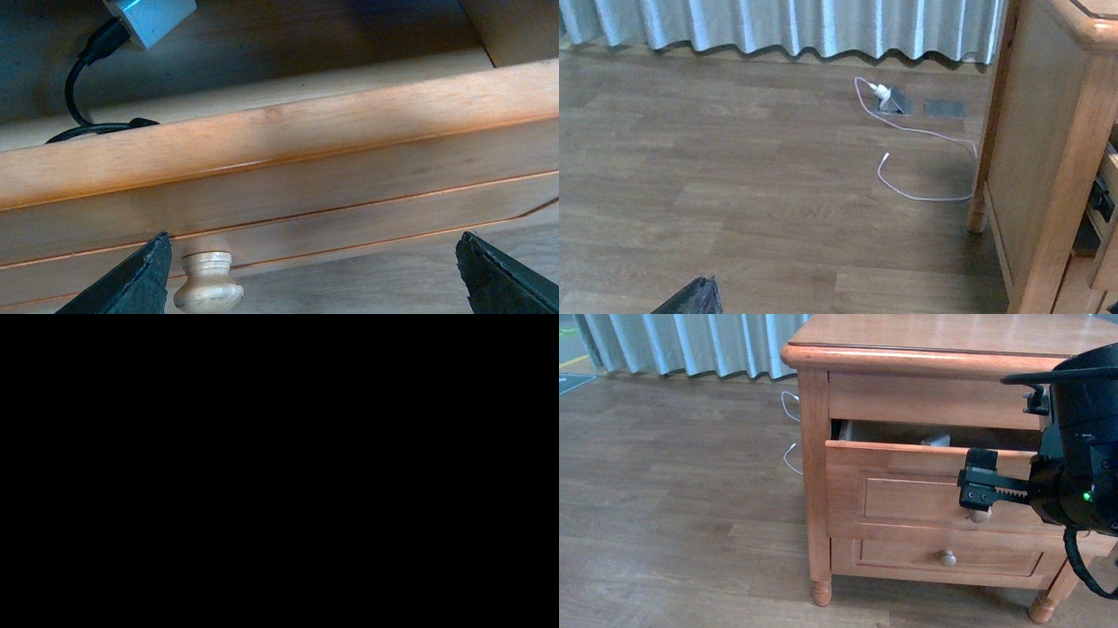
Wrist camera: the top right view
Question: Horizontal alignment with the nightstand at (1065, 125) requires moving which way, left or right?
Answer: My answer: right.

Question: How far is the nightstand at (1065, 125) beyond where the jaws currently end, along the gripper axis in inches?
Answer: About 14.0 in.

